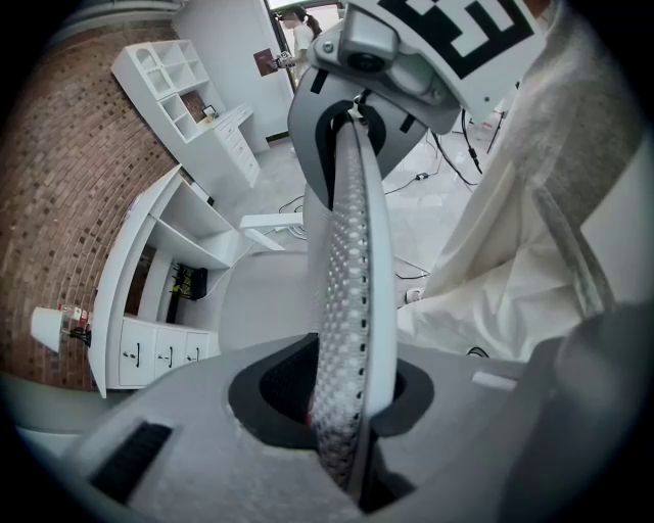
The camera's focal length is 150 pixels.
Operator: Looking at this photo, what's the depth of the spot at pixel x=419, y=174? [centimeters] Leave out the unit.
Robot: 118.6
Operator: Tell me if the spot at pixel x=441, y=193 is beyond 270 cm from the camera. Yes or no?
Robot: no
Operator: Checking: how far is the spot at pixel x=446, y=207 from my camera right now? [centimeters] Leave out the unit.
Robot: 102.0
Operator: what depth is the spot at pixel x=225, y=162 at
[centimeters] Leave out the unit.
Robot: 120.2
